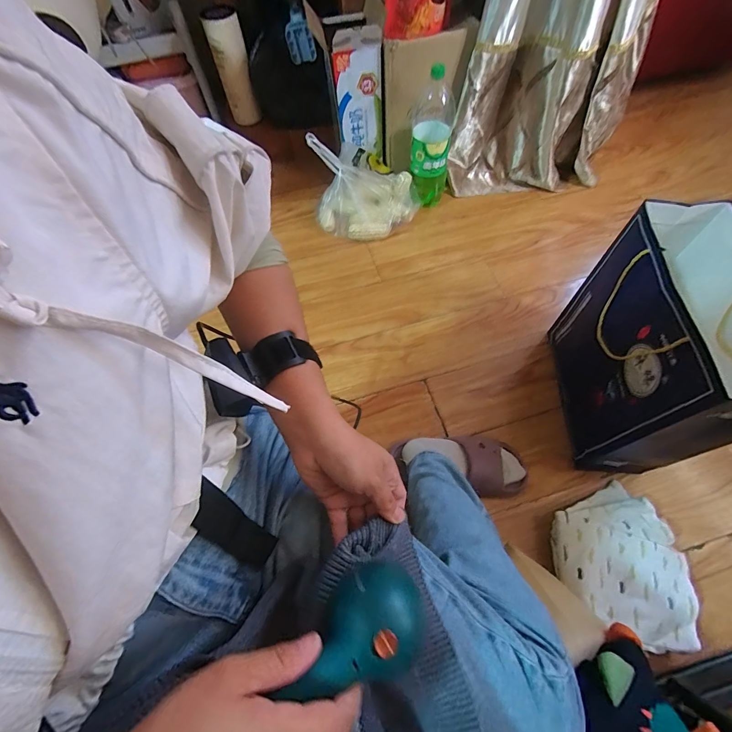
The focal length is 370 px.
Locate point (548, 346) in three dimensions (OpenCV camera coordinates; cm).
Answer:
(41.5, -4.4, 83.5)

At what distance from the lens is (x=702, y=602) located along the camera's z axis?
1.997ft

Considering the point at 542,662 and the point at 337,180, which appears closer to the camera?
the point at 542,662

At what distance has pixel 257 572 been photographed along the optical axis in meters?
0.343

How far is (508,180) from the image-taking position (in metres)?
1.105

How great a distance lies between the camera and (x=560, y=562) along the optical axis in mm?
604

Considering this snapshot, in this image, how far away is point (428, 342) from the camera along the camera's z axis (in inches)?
33.78

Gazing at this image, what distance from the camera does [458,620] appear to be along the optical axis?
0.340 meters

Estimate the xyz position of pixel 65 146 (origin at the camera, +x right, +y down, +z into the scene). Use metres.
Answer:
(-0.124, -0.090, 0.152)

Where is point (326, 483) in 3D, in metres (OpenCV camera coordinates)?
(-0.036, 0.106, 0.334)

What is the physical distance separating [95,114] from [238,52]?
115.7cm

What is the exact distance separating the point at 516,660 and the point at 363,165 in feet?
3.536

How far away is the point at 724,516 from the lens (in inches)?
26.14

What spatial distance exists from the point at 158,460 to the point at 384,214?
944 millimetres

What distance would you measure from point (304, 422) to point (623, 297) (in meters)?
0.551

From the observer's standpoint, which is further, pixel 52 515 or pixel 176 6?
pixel 176 6

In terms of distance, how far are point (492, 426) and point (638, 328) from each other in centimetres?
31.2

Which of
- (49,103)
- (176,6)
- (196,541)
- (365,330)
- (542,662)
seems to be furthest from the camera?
(176,6)

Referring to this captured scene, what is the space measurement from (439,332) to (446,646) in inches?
25.65

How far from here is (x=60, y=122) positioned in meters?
0.151

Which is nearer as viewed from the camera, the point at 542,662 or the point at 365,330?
the point at 542,662

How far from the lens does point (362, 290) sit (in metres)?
0.941

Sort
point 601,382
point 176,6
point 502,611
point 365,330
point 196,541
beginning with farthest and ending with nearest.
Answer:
point 176,6 → point 365,330 → point 601,382 → point 502,611 → point 196,541
